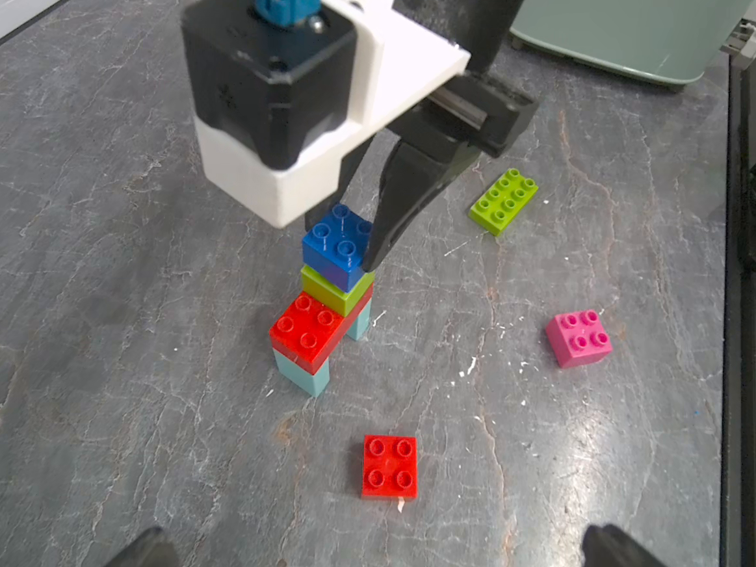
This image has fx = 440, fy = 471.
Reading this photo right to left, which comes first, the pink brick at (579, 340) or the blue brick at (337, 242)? the pink brick
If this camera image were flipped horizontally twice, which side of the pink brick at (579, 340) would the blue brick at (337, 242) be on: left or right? left
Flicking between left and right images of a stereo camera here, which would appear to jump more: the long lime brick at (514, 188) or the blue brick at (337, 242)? the blue brick
